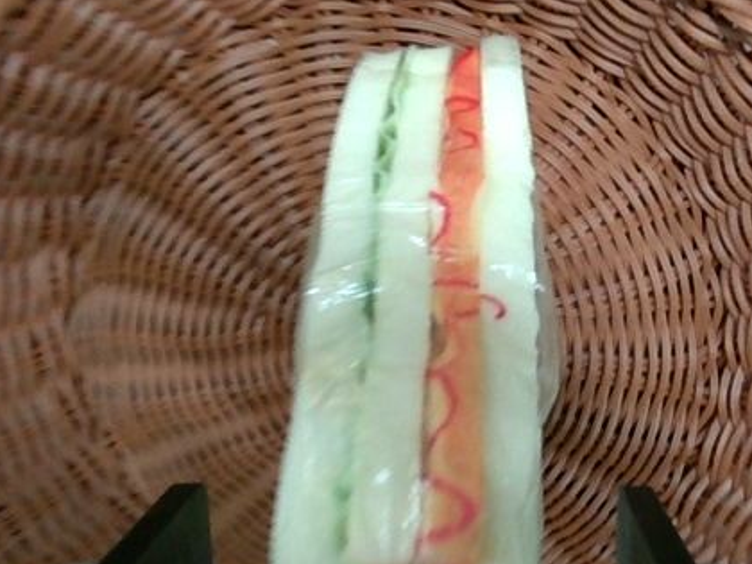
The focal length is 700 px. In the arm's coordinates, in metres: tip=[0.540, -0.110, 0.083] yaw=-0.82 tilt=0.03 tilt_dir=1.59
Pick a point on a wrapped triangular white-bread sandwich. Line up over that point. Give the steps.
Wrapped triangular white-bread sandwich: pixel (416, 355)
Going straight down, the gripper lands at: (418, 496)
Offset right in the image ≈ 0.003 m
Offset up in the image ≈ 0.040 m
Image right, in the arm's axes = (cos(yaw), sin(yaw)) = (cos(-0.82), sin(-0.82)) = (0.682, -0.731)
Image up, in the arm's axes = (-sin(yaw), cos(yaw)) = (0.731, 0.682)
Move = offset right * image right + offset up * image up = 0.003 * (0.682, -0.731) + 0.040 * (0.731, 0.682) = (0.031, 0.025) m
Goal = tip + move = (0.540, -0.110) + (0.031, 0.025) = (0.571, -0.085) m
Distance to move = sqrt(0.031^2 + 0.025^2) = 0.040 m
Lined up already (within 0.02 m)? 0.040 >= 0.02, so no
